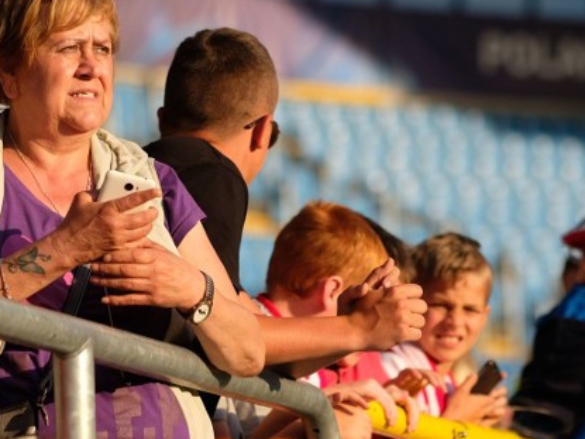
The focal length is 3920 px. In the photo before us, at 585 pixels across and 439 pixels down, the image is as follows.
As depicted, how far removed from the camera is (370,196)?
122 feet

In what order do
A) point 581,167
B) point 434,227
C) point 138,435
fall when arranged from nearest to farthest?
1. point 138,435
2. point 434,227
3. point 581,167

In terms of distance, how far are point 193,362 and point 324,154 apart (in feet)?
110

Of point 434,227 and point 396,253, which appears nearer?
point 396,253

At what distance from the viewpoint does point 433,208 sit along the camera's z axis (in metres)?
38.6

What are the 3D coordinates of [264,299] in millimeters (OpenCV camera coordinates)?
(-58, 164, 8016)

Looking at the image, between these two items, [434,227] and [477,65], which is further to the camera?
[477,65]

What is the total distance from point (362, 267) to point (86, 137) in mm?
1564

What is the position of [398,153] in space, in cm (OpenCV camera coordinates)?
(109, -69, 4064)

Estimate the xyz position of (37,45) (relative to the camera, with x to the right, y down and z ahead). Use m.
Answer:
(-0.41, -0.28, 6.27)

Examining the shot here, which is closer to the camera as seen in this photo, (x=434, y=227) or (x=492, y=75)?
(x=434, y=227)

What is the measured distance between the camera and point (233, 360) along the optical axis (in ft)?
20.3

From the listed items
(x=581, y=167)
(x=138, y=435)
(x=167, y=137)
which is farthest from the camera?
(x=581, y=167)

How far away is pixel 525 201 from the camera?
131 ft

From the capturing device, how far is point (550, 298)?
3469 cm

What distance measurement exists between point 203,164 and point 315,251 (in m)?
0.76

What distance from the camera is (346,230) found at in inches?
311

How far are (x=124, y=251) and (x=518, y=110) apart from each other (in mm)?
38174

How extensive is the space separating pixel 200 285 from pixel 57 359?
0.54 metres

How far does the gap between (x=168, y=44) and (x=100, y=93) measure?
32.2 m

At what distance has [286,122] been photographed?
39989 mm

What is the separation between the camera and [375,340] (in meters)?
6.54

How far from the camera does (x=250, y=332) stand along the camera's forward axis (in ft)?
20.5
